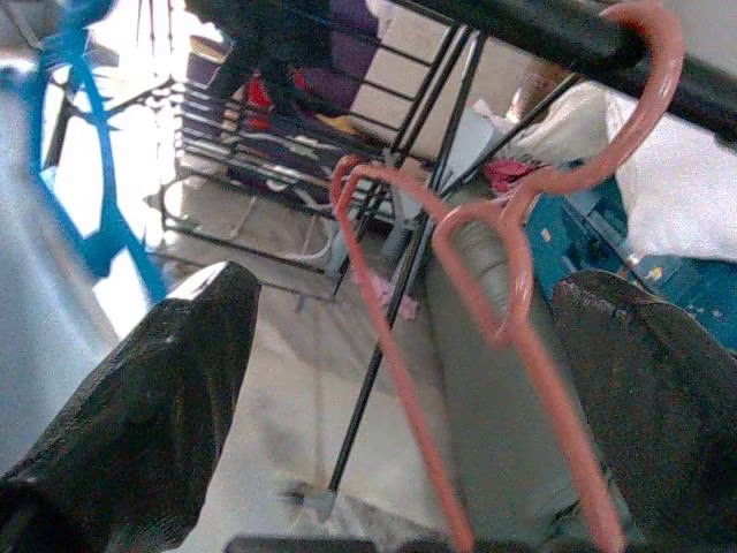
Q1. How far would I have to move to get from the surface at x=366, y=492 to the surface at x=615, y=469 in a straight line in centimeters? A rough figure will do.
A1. 88 cm

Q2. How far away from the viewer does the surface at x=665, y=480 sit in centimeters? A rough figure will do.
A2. That's 7 cm.

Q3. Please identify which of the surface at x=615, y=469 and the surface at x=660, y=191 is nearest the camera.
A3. The surface at x=615, y=469 is in front.

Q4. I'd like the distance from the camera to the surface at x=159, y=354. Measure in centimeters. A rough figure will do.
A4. Its depth is about 7 cm.

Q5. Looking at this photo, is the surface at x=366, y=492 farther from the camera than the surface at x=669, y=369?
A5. Yes.

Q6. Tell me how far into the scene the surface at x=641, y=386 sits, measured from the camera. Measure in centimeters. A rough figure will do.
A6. 7 cm or so.

